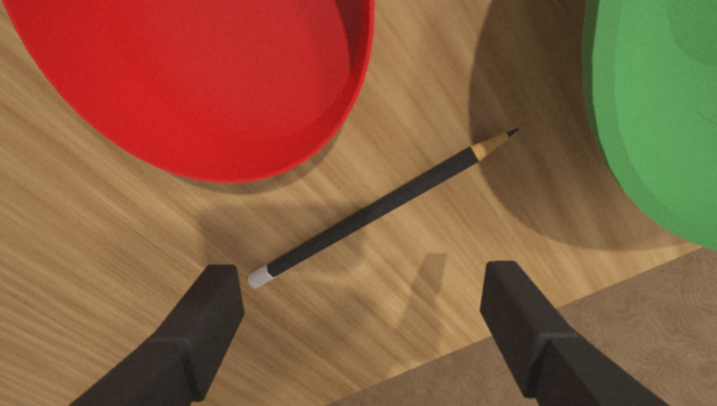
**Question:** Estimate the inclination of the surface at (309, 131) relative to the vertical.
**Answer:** 11 degrees.

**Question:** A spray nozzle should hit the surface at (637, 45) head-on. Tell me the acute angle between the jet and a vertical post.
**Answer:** 37 degrees.

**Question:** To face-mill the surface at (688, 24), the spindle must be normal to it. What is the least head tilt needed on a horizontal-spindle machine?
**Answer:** 90 degrees.

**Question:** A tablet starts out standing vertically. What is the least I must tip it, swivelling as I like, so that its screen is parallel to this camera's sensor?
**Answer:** 59 degrees.

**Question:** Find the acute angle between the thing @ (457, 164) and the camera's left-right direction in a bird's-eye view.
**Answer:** 36 degrees.

